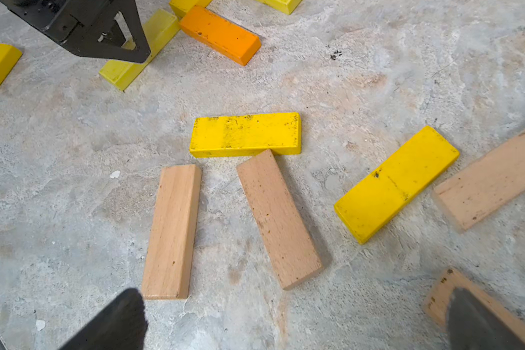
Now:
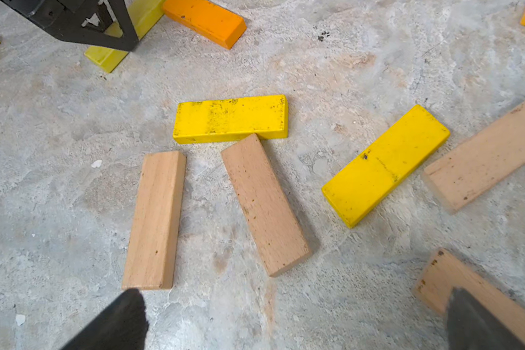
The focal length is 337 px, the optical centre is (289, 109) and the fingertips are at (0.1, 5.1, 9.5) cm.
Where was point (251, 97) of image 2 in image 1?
[266, 113]
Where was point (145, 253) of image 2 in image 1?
[163, 263]
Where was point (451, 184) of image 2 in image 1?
[460, 204]
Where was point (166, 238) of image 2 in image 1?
[182, 250]
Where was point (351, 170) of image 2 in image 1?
[363, 188]
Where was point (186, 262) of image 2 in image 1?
[201, 273]
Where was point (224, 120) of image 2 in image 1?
[239, 136]
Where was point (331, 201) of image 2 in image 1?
[343, 217]
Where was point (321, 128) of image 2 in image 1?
[333, 145]
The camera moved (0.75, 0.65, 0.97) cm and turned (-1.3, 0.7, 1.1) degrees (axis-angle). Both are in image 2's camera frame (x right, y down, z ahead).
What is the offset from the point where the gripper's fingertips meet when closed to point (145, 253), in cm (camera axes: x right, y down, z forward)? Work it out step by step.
In image 1: (163, 263)
Lens distortion: small
Without the rotation = (163, 263) rotated by (1.3, -0.7, -1.1) degrees = (162, 257)
Disparity in x = 162 - 145 = 17 px
Pixels from centre = 162 - 289 = -127 px
Depth = (focal length * move right - pixels from centre * move ahead) / disparity = (337 * 0.75 - (-127) * 0.97) / 17 = (252.75 - (-123.19)) / 17 = 375.94 / 17 = 22.1 cm
Right of the camera ~ -9.4 cm
Down from the camera ~ 8.7 cm
From the fingertips = (right, down, depth) - fingertips = (-9.4, 8.7, 22.1) - (0.1, 5.1, 9.5) = (-9.5, 3.6, 12.6) cm
Between the fingers? no
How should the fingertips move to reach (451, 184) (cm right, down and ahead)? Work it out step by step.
In image 1: (460, 204)
Lens distortion: small
Without the rotation = (460, 204) rotated by (1.3, -0.7, -1.1) degrees = (456, 192)
Disparity in y = 192 - 184 = 8 px, too small to triangulate
Estimated depth ~ 21.2 cm
Right of the camera ~ 10.2 cm
Down from the camera ~ 4.3 cm
From the fingertips = (right, down, depth) - fingertips = (10.2, 4.3, 21.2) - (0.1, 5.1, 9.5) = (10.1, -0.8, 11.7) cm
Between the fingers? no
